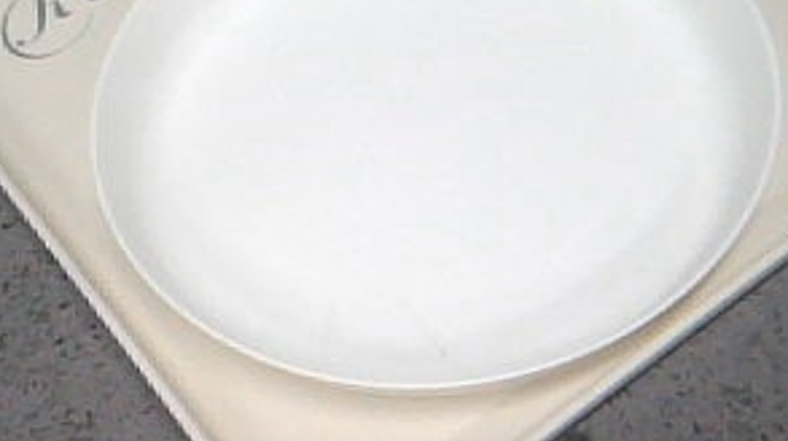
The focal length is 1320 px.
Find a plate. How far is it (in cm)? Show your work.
Pixel: (434, 119)
Edge pixels: (94, 153), (779, 91)
Apparent span = sqrt((779 - 94)^2 + (153 - 91)^2) = 688 px
True span: about 18.1 cm
Distance = focal length * true span / apparent span = 1320 * 18.1 / 688 = 34.7 cm
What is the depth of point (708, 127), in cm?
34.9
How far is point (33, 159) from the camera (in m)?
0.381
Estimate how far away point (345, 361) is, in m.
0.326
